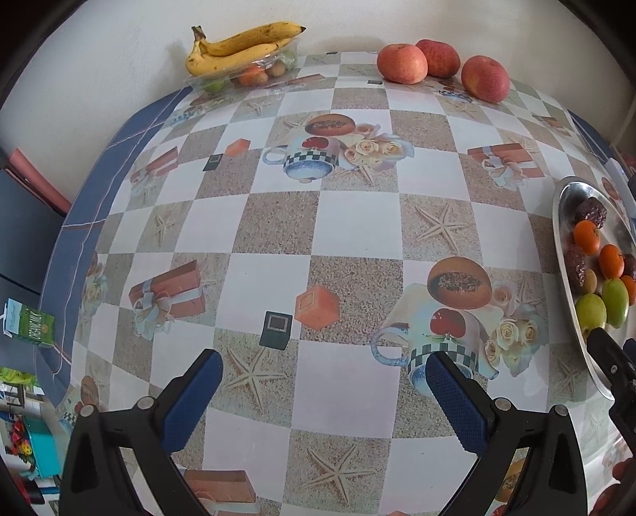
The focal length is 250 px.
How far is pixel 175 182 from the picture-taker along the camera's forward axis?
237 millimetres

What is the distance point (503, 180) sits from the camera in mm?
180

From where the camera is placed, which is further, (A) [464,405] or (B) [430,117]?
(B) [430,117]

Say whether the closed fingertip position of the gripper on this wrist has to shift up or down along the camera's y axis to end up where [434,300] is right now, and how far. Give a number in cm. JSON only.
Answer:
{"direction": "up", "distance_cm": 2.0}

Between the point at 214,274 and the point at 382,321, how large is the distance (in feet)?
0.441

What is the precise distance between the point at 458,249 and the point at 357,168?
113 millimetres

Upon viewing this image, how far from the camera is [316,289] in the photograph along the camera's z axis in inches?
6.70

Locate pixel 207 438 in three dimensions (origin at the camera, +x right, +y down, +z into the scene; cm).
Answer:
(-8.8, 12.1, 14.3)

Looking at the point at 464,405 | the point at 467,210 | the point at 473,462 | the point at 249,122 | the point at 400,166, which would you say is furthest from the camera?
the point at 249,122

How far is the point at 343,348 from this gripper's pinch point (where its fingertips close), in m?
0.029

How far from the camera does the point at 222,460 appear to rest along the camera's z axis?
0.444 feet

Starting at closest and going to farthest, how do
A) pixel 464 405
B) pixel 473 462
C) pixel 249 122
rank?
1. pixel 464 405
2. pixel 473 462
3. pixel 249 122

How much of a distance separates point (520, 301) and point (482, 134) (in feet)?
0.623

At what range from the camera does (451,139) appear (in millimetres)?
199

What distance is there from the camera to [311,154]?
0.215 meters

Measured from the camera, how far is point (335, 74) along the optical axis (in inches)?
10.92

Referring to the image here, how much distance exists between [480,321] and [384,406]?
3.53 inches

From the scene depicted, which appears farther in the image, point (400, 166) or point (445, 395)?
point (400, 166)

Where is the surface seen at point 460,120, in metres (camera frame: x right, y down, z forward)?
(0.161, -0.185, 0.205)

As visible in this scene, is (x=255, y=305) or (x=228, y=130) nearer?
(x=255, y=305)

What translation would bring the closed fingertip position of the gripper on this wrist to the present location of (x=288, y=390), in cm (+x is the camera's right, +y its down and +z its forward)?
(-2.2, 3.9, 1.9)

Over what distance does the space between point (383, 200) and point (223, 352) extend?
17.2cm

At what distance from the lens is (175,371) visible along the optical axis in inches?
6.42

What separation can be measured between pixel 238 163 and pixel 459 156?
22.8cm

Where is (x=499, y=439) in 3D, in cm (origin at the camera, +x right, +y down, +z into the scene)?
(5.2, 4.7, 4.5)

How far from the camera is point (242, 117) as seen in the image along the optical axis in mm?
256

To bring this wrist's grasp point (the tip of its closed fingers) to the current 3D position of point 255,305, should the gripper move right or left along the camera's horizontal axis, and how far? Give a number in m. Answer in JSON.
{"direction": "left", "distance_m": 0.048}
